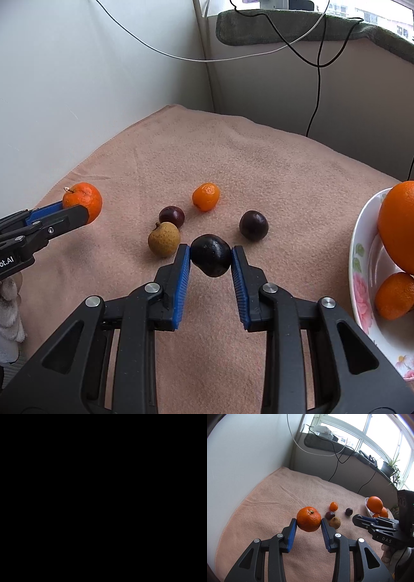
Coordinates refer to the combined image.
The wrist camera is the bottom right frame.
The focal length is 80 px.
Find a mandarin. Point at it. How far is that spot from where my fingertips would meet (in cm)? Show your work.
Where the fingertips would meet: at (308, 520), depth ≈ 13.1 cm
Mandarin: at (308, 518), depth ≈ 10.8 cm
Forward = object depth − fingertip depth = 10.8 − 13.1 = -2.3 cm
Right of the fingertips ≈ 0.0 cm
Down from the fingertips ≈ -0.8 cm
Total distance = √(forward² + right² + down²) = √((-2.3)² + 0.0² + (-0.8)²) = 2.4 cm
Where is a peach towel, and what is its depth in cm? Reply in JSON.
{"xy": [269, 504], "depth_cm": 17.5}
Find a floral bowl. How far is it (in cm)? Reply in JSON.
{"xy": [367, 509], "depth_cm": 22.7}
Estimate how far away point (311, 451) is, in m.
0.388
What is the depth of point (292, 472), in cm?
31.5
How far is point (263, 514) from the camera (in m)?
0.152
